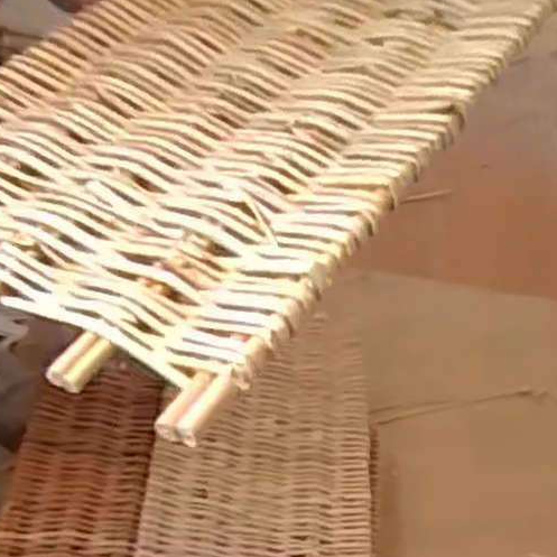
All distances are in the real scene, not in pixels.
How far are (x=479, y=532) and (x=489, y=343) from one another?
1.051 ft

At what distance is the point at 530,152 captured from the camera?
5.324ft

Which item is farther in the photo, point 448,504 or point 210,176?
point 448,504

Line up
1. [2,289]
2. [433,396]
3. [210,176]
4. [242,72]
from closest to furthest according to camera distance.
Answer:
[2,289], [210,176], [242,72], [433,396]

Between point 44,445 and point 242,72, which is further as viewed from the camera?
point 44,445

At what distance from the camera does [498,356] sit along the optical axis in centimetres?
122.6

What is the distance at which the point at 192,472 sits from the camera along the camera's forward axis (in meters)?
0.874

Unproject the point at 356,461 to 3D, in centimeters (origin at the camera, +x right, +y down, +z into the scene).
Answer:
(8.5, 19.9, 92.6)

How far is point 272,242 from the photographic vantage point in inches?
14.31

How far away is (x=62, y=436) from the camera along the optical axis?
896mm

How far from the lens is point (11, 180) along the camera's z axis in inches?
15.55

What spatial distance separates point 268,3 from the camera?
516mm

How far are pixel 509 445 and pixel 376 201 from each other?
32.46 inches

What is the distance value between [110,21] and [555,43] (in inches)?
66.11

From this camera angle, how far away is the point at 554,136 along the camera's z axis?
1.672 m

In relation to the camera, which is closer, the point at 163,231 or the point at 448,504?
the point at 163,231

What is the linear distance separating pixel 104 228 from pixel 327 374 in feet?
2.244

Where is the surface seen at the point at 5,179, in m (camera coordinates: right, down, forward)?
(-0.122, -0.043, 0.394)

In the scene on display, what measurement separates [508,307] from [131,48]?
953 mm

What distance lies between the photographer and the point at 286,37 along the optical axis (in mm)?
491

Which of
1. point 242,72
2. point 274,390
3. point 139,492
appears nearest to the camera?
point 242,72

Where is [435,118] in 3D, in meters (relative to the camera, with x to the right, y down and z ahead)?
(0.075, -0.076, 0.421)

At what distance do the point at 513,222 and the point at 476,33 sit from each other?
1.052 metres
